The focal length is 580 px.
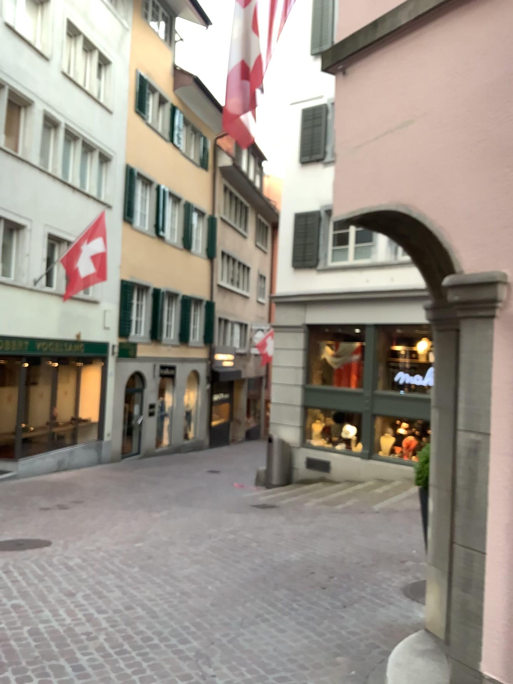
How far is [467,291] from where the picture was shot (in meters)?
2.64

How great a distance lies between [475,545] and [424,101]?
2146 mm

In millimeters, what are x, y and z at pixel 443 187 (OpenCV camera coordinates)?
(902, -742, 2807)

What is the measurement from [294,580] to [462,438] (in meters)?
2.89

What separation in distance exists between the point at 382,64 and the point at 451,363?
1.82 metres

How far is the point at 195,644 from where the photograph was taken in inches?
151

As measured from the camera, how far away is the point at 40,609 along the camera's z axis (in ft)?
14.1

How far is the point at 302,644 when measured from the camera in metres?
3.91

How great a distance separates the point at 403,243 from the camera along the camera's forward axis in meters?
3.52

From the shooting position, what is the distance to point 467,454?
104 inches

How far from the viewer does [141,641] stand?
3.83m

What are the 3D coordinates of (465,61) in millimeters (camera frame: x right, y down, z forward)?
(981, -1318, 2738)

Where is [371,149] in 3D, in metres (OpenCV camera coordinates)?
(0.64, -1.06, 3.23)

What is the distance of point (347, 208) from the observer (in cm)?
331

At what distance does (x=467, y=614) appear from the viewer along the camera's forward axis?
256 cm
